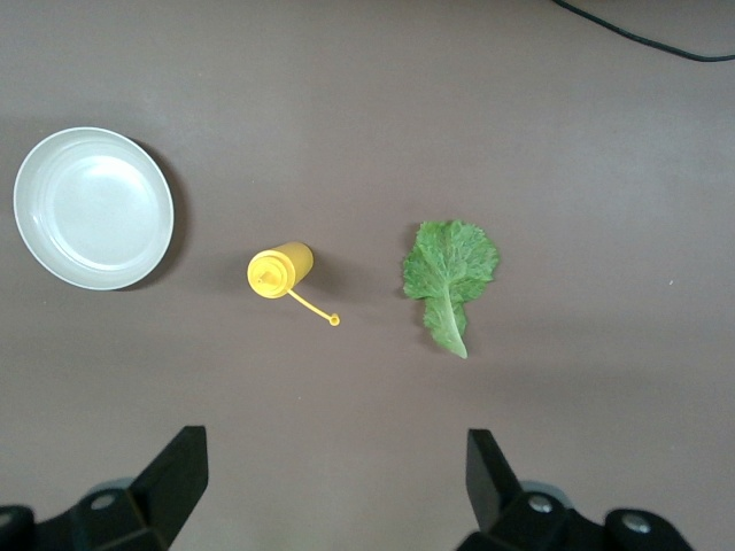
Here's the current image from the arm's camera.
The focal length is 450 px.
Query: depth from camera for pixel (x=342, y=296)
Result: 58.3 centimetres
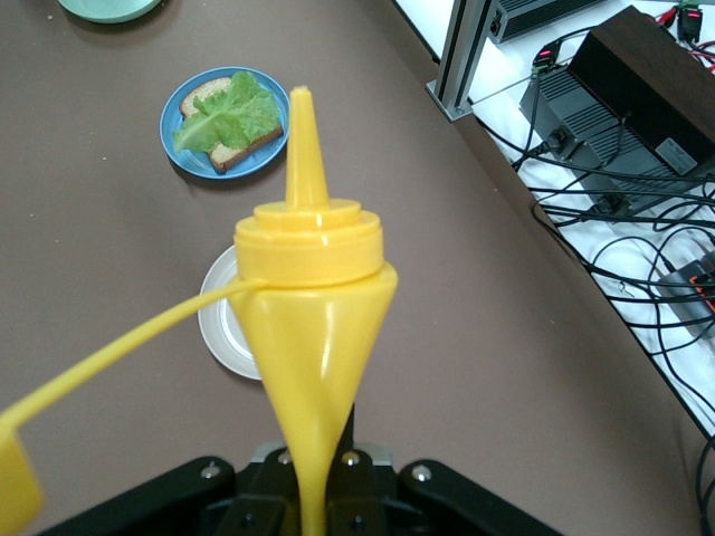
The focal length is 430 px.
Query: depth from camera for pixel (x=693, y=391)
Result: 54.2 centimetres
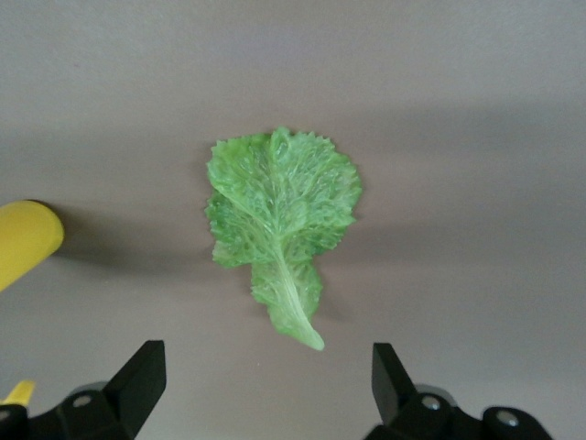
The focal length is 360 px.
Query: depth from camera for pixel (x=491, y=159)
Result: 26.8 centimetres
